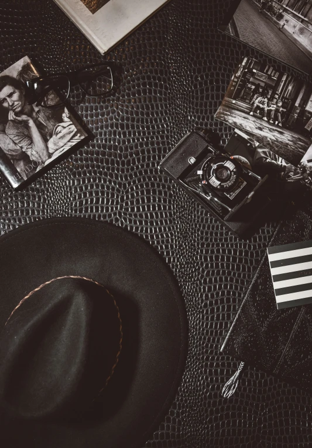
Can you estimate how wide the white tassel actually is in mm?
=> 16 mm
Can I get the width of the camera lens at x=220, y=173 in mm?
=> 57 mm
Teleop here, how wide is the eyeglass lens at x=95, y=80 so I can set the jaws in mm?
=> 55 mm
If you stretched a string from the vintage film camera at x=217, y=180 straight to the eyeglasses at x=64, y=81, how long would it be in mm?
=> 293 mm
